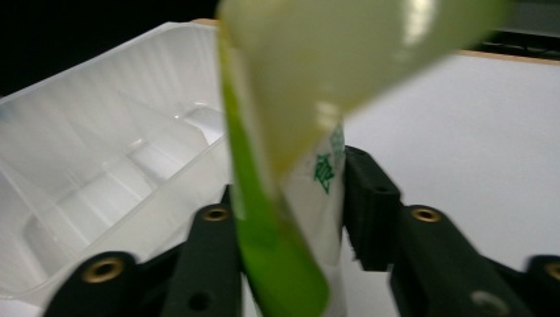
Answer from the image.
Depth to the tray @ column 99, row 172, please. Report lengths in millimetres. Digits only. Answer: 268
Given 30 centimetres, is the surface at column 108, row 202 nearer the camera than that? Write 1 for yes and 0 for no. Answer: 1
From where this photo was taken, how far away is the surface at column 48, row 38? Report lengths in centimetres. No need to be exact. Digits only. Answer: 76
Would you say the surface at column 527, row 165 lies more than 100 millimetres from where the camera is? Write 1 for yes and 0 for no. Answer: 1
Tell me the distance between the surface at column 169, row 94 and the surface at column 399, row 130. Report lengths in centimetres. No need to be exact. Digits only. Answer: 24
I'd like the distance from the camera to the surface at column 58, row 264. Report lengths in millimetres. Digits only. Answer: 207
